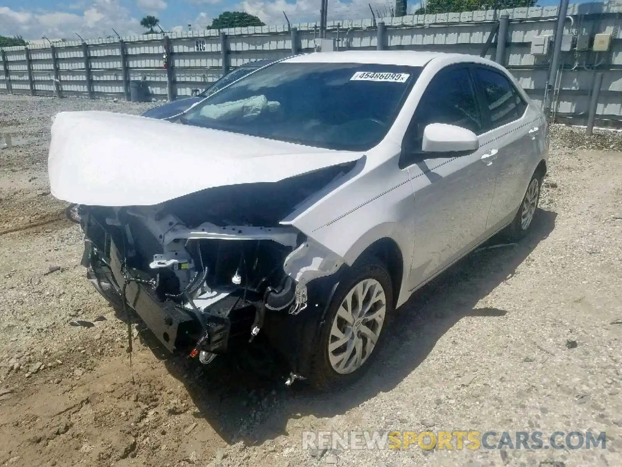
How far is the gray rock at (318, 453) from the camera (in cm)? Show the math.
Edges: (310, 451), (326, 451)
Actual size ≈ 7.9 cm
Apparent size = 326 - 310 = 16 px
Focal length ≈ 500 px
Depth = focal length · actual size / apparent size = 500 · 7.9 / 16 = 246.9 cm
